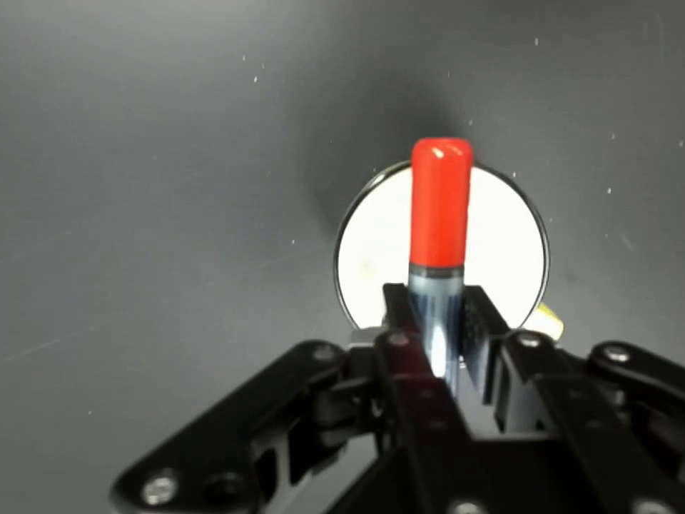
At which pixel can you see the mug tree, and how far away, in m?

The camera can't see the mug tree from here.

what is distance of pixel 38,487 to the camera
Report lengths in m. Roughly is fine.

0.37 metres from the camera.

